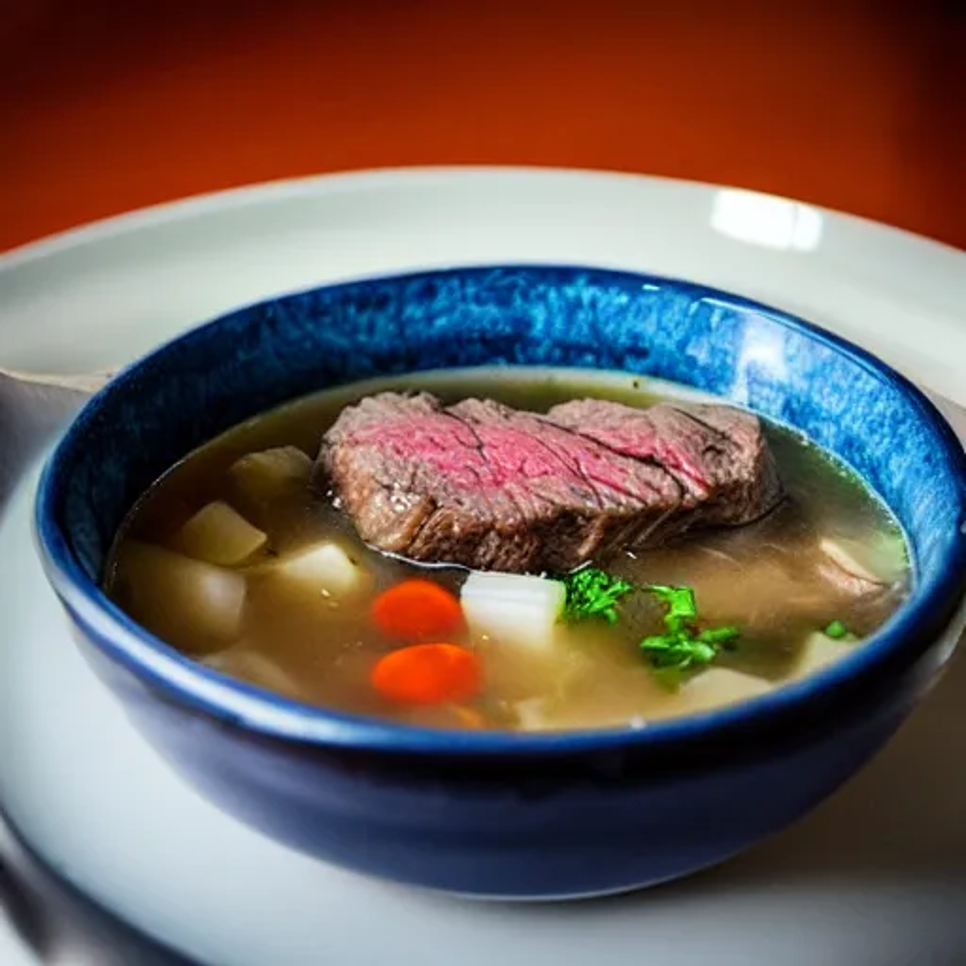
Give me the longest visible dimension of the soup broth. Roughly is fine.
13 centimeters
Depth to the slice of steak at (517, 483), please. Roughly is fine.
41 centimeters
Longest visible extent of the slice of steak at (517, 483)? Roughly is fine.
8 centimeters
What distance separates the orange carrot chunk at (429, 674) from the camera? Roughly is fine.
37 centimeters
